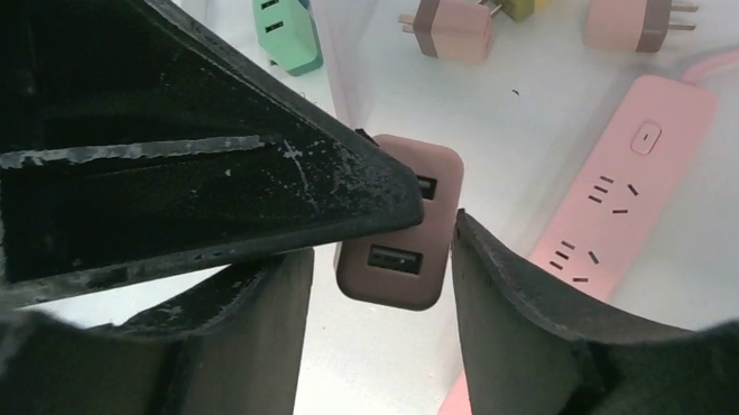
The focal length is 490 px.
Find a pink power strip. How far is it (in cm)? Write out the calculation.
Location: (606, 217)
Edge pixels: (588, 158), (665, 203)
Size in the image = √((665 - 588)² + (203 - 158)²) = 89 px
True size ≈ 4.5 cm
Depth = focal length × true size / size in the image = 490 × 4.5 / 89 = 24.8 cm
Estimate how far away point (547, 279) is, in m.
0.095
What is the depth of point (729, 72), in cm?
28.8
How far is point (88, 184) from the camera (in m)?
0.092
